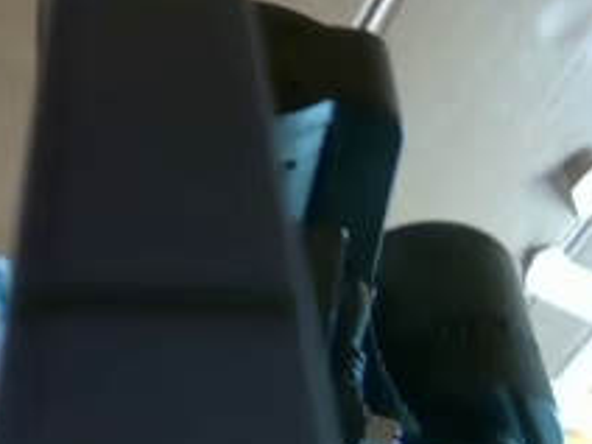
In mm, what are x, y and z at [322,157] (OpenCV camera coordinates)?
(5, -15, 226)

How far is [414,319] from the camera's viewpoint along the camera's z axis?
27.1cm

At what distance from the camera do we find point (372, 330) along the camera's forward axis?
0.874 feet

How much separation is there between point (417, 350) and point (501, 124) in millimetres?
722

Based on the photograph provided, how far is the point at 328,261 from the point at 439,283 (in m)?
0.061

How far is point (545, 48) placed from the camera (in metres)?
0.923

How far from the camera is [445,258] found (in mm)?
296

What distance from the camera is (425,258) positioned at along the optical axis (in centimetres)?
29.3

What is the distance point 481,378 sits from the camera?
26.5 centimetres

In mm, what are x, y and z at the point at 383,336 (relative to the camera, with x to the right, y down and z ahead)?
(23, 32, 267)

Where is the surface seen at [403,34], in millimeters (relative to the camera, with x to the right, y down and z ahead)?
(93, -172, 896)

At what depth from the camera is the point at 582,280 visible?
1.066 m

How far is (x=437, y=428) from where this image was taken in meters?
0.261

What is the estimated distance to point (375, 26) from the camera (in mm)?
887
